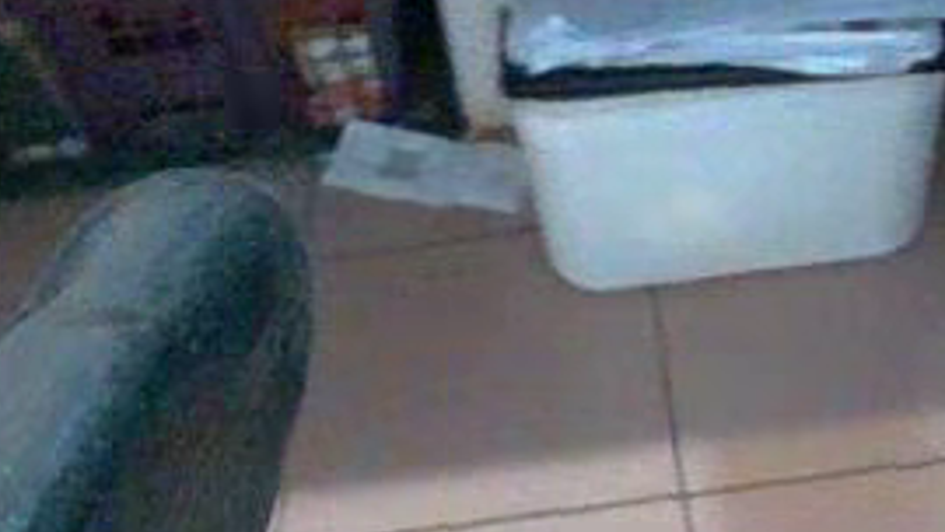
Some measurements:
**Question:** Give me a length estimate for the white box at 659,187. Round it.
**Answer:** 0.28 m

